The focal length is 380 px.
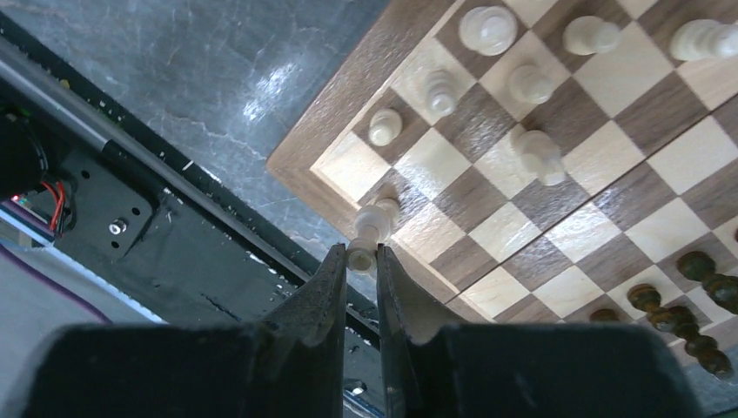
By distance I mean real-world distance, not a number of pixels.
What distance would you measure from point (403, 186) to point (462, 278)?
7.1cm

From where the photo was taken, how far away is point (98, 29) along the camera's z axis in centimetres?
21.9

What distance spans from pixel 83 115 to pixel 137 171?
0.170 ft

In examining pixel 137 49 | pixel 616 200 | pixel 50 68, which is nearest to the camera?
pixel 616 200

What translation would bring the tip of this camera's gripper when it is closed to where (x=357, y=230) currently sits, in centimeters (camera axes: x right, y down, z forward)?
(-0.2, -0.9, 1.2)

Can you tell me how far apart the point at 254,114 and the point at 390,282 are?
168 millimetres

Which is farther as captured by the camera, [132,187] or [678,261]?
[132,187]

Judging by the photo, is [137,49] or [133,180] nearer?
[137,49]

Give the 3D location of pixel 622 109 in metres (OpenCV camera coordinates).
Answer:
(0.121, -0.048, 0.177)

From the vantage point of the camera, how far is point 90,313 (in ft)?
1.02

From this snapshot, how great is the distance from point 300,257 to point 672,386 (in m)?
0.27

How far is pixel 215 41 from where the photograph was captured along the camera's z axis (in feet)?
0.70

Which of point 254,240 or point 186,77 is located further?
point 254,240

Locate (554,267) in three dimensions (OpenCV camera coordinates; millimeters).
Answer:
(111, 34, 220)

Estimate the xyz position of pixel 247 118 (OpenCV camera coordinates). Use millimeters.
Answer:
(-74, -56, 232)

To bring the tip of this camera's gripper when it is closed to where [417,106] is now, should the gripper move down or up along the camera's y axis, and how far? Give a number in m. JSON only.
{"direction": "up", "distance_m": 0.070}

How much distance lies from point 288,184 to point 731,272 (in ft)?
0.84

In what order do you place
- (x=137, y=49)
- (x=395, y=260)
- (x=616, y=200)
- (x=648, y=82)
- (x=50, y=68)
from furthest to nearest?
(x=50, y=68) > (x=137, y=49) > (x=616, y=200) > (x=648, y=82) > (x=395, y=260)

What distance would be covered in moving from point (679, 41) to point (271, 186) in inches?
8.87

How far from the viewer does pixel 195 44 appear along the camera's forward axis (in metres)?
0.22

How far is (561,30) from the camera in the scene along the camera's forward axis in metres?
0.17

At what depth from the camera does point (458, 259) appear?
0.23 m

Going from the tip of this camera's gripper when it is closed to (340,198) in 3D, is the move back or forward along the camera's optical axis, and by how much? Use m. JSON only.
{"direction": "forward", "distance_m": 0.071}

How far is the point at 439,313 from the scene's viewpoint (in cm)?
8.1

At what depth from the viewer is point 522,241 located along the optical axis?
0.22 meters

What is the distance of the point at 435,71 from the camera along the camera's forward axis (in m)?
0.18

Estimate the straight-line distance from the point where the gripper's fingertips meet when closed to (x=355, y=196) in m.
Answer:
0.07
